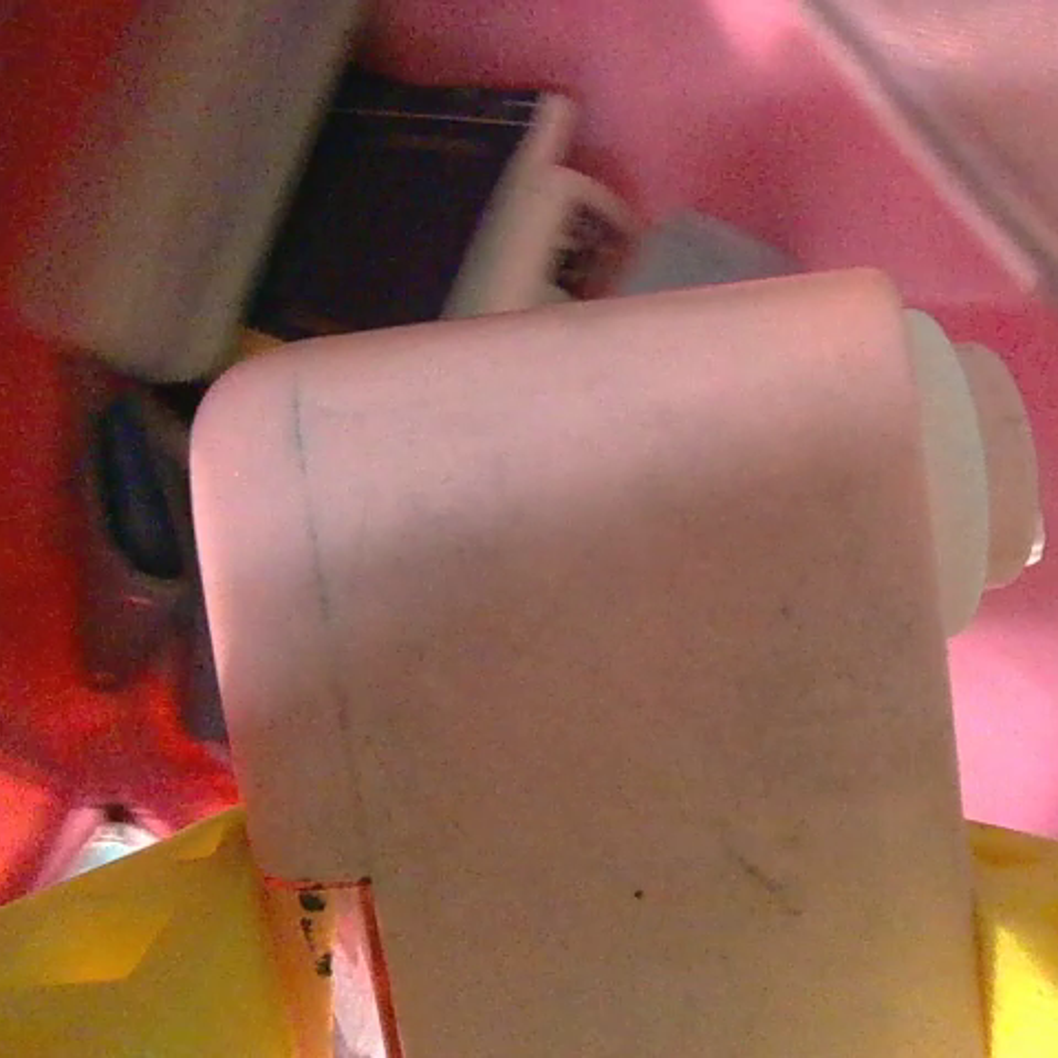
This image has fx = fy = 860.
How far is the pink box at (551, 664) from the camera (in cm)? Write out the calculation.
Physical size ≈ 5.6 cm
Edge pixels: (219, 664), (946, 664)
Apparent size = 946 - 219 = 727 px
Distance from the camera = focal length · physical size / apparent size = 860 · 5.6 / 727 = 6.6 cm
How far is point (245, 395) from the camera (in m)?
0.065
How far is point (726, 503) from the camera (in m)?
0.065
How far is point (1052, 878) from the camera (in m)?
0.072
